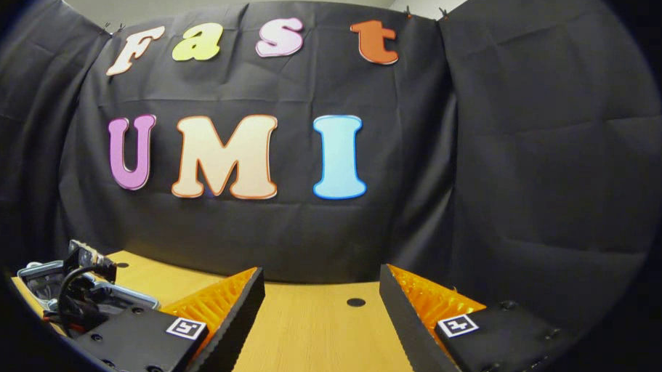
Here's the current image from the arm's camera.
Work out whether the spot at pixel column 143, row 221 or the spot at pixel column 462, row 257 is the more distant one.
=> the spot at pixel column 462, row 257
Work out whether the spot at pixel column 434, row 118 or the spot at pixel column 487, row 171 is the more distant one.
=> the spot at pixel column 434, row 118
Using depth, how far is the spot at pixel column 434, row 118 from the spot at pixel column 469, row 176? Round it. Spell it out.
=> twelve inches
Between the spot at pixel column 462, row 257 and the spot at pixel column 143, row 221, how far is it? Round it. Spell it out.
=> fifty-one inches
